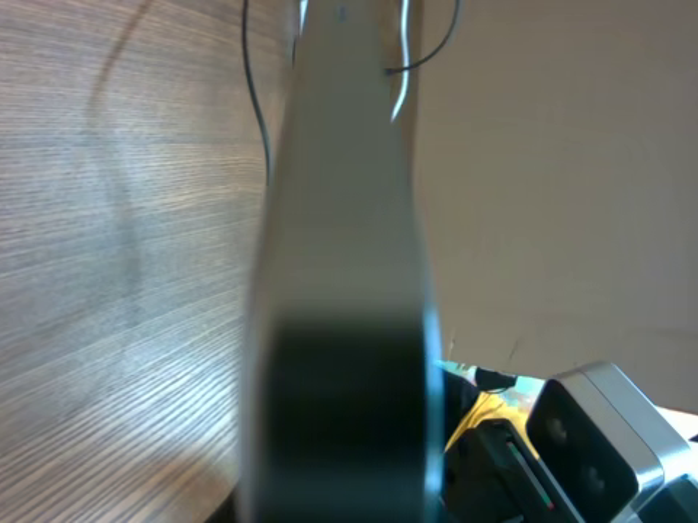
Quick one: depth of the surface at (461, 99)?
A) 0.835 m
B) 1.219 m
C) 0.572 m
A
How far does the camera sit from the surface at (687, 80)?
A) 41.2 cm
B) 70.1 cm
B
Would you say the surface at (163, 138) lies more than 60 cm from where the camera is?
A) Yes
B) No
B
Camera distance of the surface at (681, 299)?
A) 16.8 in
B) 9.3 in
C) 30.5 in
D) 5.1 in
C
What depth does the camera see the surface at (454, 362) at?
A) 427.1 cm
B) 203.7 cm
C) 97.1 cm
C
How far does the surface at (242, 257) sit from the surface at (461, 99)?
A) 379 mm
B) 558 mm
B
